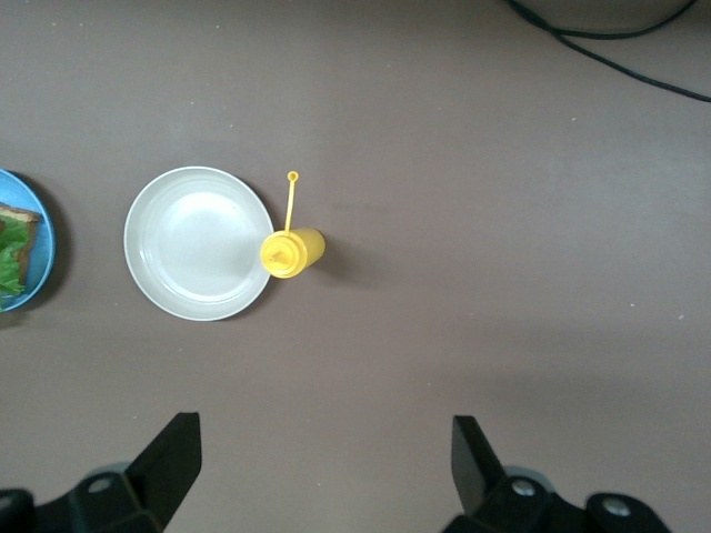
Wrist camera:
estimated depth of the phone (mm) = not in frame
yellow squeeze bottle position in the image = [290, 252]
